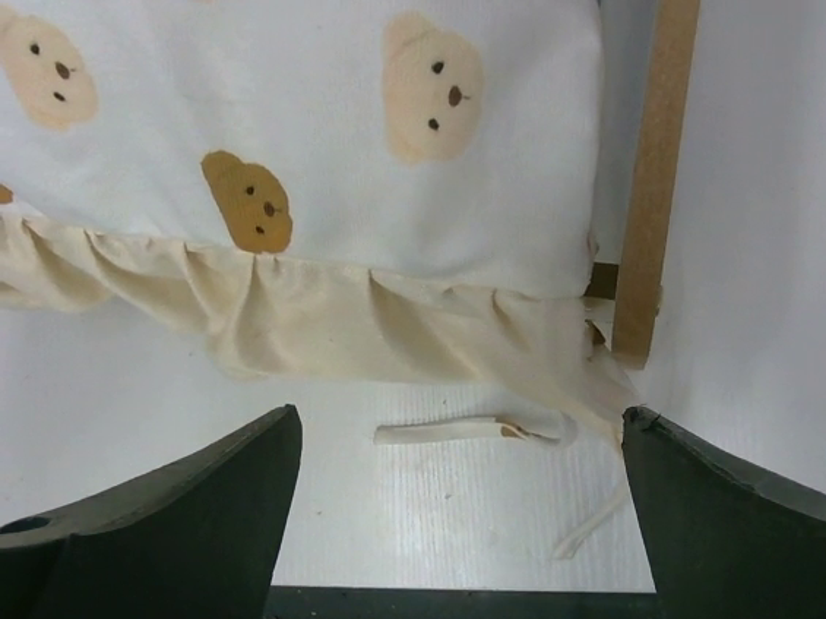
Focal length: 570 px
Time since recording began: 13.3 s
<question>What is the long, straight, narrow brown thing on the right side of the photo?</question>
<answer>It is a flat brown strip that looks like wood or cardboard.</answer>
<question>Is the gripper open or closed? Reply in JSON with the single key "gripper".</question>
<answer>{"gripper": "open"}</answer>
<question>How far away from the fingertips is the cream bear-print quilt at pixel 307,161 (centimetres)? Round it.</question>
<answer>10 cm</answer>
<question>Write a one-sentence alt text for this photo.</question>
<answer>Two dark gripper fingers reach over a white surface towards a white cloth printed with bear faces and edged with a cream ruffle.</answer>
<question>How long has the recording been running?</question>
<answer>13.3 seconds</answer>
